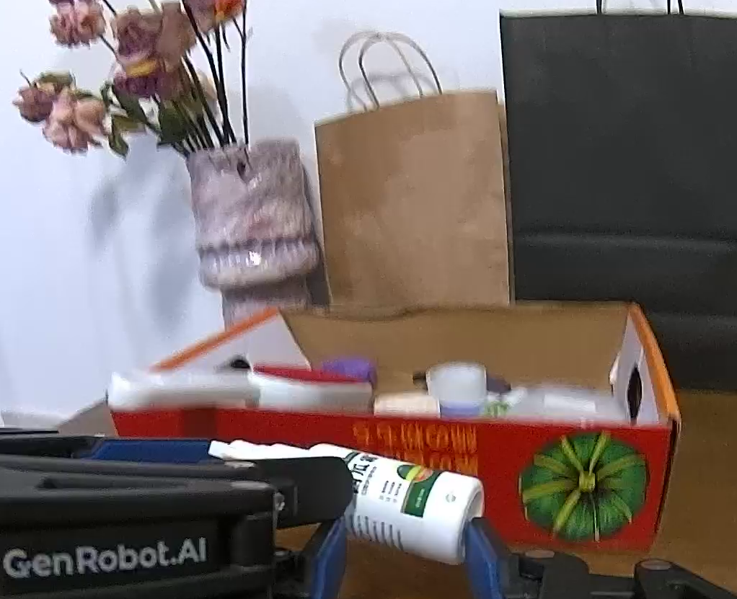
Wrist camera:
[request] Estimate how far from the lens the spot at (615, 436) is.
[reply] about 0.199 meters
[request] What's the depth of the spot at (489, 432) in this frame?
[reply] about 0.220 meters
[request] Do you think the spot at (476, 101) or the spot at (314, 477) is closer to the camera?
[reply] the spot at (314, 477)
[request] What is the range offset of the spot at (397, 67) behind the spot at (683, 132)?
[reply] about 0.191 meters
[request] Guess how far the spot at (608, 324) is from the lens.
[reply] about 0.400 meters
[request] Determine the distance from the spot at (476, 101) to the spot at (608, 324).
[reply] about 0.237 meters
